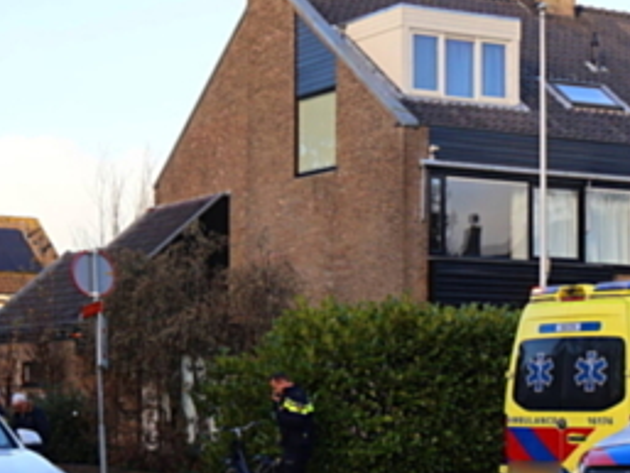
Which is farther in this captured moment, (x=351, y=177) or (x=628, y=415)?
(x=351, y=177)

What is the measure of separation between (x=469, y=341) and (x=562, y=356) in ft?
6.46

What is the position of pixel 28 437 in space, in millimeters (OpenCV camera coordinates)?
(-2155, 1507, 12150)

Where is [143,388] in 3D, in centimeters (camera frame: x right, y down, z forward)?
(-233, 206, 2206)

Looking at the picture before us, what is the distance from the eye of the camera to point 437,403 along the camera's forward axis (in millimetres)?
17778

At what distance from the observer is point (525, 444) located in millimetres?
16471

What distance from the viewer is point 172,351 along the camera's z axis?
21.8 metres

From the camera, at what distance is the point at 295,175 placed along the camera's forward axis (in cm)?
3482

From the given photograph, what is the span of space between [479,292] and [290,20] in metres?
7.38

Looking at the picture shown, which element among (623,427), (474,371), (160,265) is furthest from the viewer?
(160,265)

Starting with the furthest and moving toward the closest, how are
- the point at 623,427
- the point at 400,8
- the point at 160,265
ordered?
the point at 400,8, the point at 160,265, the point at 623,427

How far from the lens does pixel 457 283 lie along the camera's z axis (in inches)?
1262

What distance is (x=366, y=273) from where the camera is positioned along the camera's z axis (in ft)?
106

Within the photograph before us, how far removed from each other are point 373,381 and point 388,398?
0.81 feet

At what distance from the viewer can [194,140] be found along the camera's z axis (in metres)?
38.7

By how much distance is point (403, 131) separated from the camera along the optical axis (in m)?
31.6

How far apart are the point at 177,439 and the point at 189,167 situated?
18271 millimetres

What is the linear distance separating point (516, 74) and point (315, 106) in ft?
13.7

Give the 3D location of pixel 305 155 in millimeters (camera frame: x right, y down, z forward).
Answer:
(-215, -1693, 34705)

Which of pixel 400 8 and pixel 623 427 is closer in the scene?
pixel 623 427

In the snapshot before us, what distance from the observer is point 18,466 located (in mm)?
10985

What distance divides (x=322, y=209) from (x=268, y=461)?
16222mm

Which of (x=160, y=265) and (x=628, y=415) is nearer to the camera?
(x=628, y=415)
